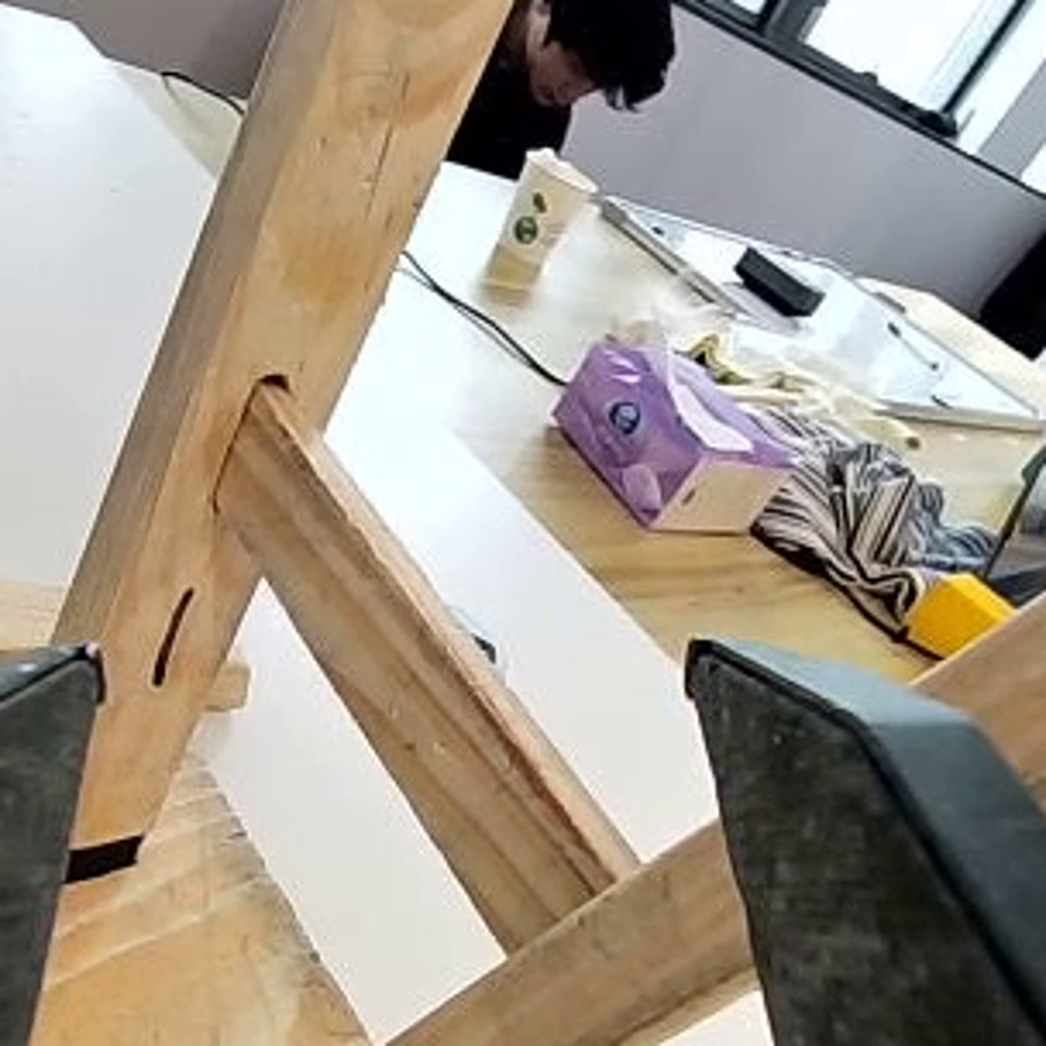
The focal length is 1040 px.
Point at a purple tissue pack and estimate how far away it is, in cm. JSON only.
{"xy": [689, 459], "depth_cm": 60.6}
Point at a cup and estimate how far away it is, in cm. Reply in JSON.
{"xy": [521, 259], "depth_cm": 96.4}
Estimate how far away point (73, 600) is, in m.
0.227
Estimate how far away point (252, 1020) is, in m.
0.250
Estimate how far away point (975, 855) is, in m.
0.061
